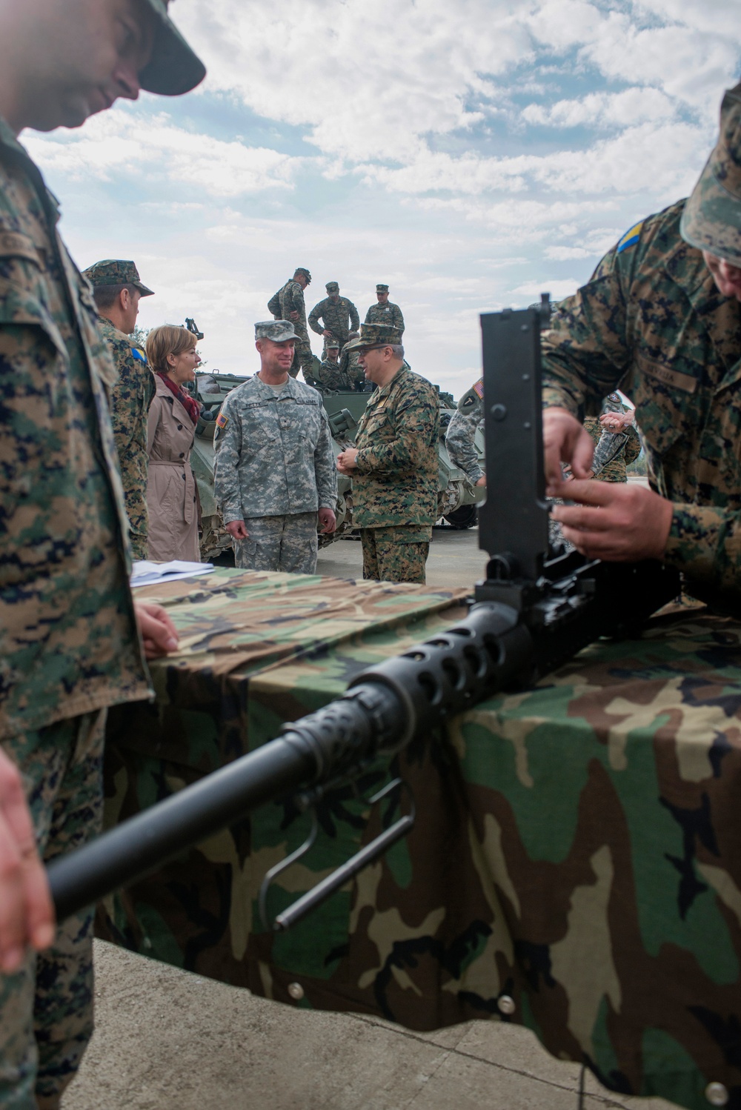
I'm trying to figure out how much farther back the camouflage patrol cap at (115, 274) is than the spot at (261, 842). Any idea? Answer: 254 cm.
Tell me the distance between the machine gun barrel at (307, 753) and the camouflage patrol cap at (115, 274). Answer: 337 cm.
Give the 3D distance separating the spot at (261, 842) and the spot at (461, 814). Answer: 36 cm.
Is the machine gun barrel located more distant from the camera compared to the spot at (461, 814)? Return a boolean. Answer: False
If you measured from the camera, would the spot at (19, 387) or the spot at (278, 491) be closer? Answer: The spot at (19, 387).
